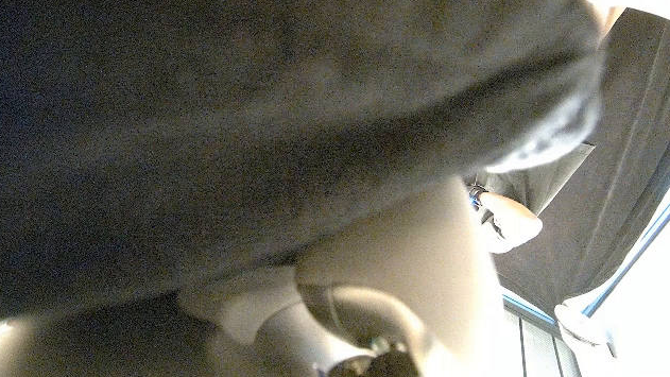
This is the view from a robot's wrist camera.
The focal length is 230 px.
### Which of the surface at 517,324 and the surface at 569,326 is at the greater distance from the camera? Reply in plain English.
The surface at 517,324 lies farther out.

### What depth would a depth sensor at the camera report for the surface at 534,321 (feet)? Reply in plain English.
Estimated at 5.4 ft.

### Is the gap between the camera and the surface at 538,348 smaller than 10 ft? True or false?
true

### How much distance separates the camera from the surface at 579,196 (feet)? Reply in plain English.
The depth is 4.5 ft.

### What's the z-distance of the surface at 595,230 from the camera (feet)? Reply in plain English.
Depth: 4.5 ft.

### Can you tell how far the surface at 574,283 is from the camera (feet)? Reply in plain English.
4.8 ft, roughly.

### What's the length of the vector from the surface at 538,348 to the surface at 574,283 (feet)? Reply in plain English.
Around 1.4 ft, point to point.

